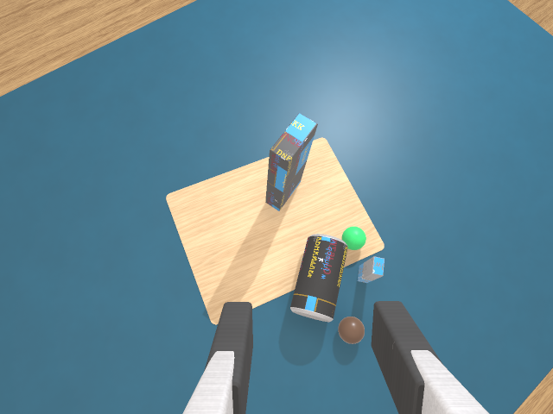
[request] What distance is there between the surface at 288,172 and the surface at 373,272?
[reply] 19.3 centimeters
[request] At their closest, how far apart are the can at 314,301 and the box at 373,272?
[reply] 3.2 centimeters
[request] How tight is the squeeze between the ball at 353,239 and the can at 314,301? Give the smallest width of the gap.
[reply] 0.6 centimeters
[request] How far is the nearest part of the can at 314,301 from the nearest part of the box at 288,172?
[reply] 7.0 centimeters
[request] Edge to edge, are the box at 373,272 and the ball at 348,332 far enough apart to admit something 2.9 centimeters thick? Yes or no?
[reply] yes
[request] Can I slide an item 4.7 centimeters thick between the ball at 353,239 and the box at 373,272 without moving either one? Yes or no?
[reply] no
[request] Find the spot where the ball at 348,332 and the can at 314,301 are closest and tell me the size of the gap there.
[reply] 1.6 centimeters
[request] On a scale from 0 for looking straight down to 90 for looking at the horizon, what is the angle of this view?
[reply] 20°
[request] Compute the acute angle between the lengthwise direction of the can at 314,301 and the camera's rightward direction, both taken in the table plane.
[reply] 75°
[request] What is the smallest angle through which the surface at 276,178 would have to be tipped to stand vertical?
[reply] 0°
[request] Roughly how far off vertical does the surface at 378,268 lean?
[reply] 89°
